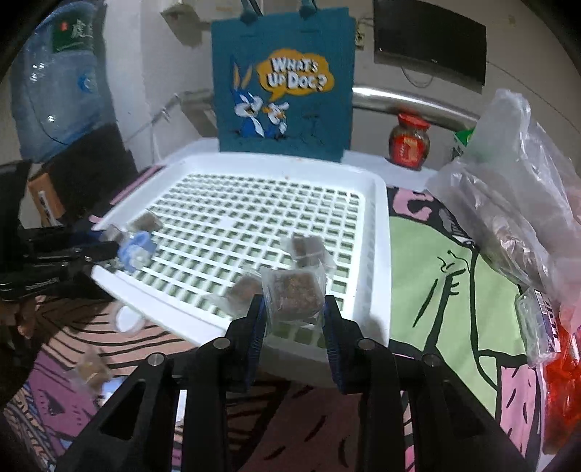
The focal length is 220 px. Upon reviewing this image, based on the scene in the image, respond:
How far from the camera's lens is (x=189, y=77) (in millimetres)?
438

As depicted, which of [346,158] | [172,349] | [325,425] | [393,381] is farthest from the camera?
[346,158]

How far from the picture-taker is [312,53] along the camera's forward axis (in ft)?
0.892

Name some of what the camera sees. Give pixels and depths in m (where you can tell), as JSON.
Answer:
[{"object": "red-labelled jar", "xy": [409, 143], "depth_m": 0.343}, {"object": "blue water-cooler bottle", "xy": [55, 84]}, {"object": "crumpled clear plastic bag", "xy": [516, 203]}]

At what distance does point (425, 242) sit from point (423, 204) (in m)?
0.081

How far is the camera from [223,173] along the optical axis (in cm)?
32.2

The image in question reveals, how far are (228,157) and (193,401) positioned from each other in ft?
1.074

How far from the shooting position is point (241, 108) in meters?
0.371

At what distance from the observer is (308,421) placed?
10.7cm

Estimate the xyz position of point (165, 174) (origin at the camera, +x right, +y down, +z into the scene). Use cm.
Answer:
(-19.5, -10.7, 29.3)

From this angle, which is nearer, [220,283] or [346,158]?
[220,283]

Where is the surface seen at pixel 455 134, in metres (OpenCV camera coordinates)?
(0.298, -0.199, 0.290)

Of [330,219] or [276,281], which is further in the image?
[330,219]

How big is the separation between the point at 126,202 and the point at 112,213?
0.087 ft

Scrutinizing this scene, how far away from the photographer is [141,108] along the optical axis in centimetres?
36.6

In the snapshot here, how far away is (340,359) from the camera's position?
0.072 m

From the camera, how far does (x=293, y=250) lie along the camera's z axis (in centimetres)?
17.8

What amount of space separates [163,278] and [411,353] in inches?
8.50
